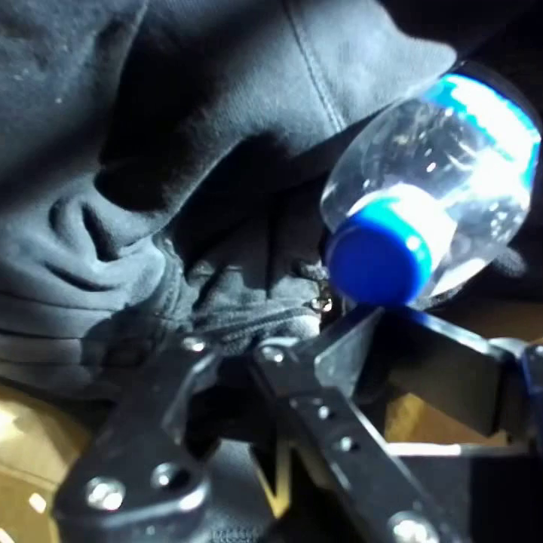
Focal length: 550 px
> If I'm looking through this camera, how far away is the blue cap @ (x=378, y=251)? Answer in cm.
15.4 centimeters.
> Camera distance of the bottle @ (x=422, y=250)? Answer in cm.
15.1 centimeters.
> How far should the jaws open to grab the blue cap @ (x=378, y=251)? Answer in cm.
2.9 centimeters.
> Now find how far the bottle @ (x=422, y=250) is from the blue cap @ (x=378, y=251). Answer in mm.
12 millimeters.
